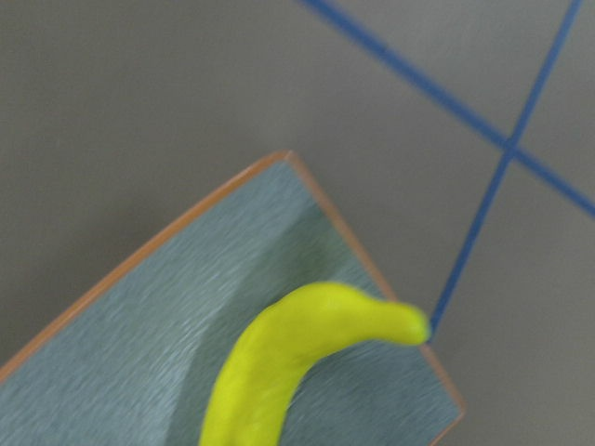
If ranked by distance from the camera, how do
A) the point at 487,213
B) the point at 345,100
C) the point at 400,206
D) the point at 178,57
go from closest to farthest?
the point at 178,57, the point at 345,100, the point at 400,206, the point at 487,213

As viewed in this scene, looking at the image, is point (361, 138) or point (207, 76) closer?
point (207, 76)

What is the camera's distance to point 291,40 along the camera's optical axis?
0.951 ft

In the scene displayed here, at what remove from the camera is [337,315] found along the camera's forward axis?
0.633ft

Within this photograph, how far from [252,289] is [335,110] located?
14.8cm

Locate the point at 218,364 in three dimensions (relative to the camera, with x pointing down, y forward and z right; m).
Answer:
(0.069, 0.214, -0.039)

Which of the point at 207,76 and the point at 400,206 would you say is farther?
the point at 400,206

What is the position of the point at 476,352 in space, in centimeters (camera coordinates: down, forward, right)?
(10.5, 35.5, 14.7)

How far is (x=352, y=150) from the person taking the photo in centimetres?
30.9

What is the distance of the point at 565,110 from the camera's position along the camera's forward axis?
39.5 cm

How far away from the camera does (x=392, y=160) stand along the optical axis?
325mm

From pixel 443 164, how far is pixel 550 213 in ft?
0.424

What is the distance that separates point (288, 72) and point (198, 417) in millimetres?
215

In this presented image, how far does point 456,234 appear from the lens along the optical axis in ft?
1.162

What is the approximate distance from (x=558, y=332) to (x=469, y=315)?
118 millimetres

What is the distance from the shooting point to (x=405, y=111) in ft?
1.079

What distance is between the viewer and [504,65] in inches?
14.34

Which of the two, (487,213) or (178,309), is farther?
(487,213)

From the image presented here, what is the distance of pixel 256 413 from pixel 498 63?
334 millimetres

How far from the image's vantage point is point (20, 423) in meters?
0.192

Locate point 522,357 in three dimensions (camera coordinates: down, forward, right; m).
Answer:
(0.117, 0.381, 0.199)

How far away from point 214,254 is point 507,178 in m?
0.272

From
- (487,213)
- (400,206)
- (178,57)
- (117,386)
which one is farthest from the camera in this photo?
(487,213)
